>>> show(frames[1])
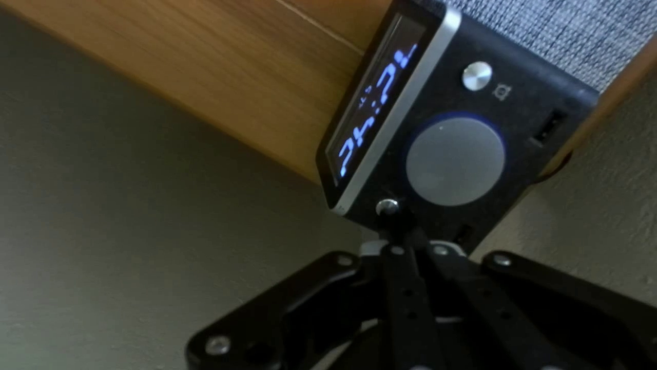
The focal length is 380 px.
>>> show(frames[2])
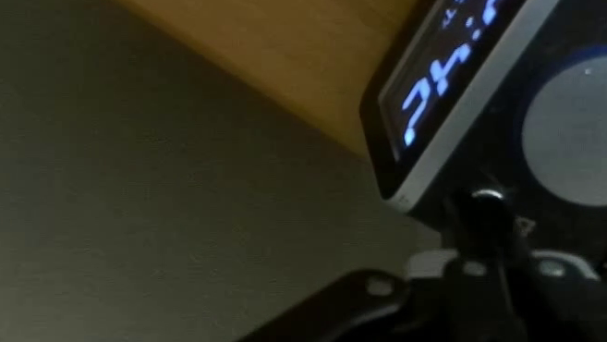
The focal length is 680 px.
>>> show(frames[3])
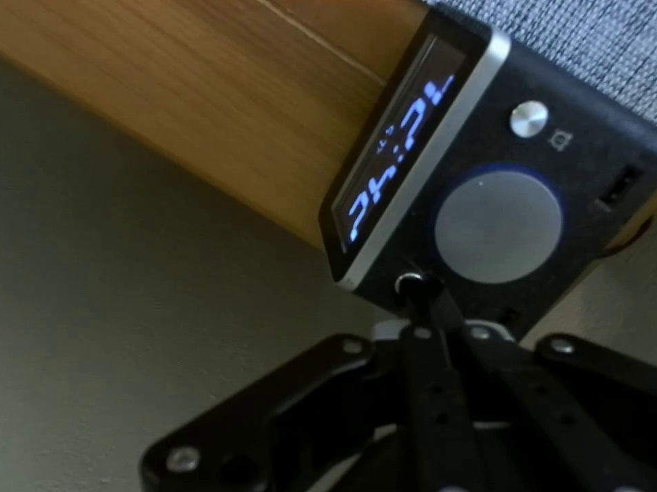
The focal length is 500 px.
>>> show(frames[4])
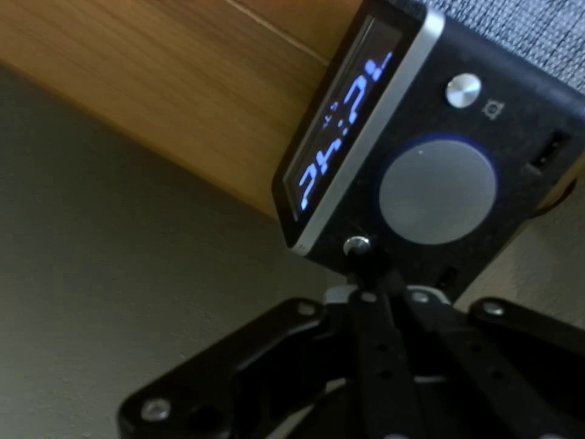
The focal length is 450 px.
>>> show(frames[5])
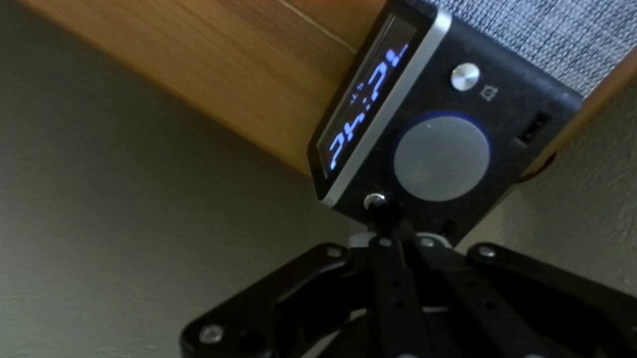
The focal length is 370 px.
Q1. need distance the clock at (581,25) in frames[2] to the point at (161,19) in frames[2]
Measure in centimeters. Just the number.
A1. 14.1

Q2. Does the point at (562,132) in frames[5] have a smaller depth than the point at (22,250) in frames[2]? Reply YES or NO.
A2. YES

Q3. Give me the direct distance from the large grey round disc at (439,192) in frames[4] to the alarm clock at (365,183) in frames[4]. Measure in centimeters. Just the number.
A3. 2.5

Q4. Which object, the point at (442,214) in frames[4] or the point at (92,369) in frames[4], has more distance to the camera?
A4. point at (92,369) in frames[4]

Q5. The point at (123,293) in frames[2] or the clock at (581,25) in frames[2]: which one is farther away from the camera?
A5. point at (123,293) in frames[2]

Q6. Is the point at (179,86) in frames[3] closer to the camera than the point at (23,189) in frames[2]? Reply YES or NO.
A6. YES

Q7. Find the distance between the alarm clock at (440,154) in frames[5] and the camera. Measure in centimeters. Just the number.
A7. 15.4

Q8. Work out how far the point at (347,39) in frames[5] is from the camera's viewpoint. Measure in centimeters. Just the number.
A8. 20.1

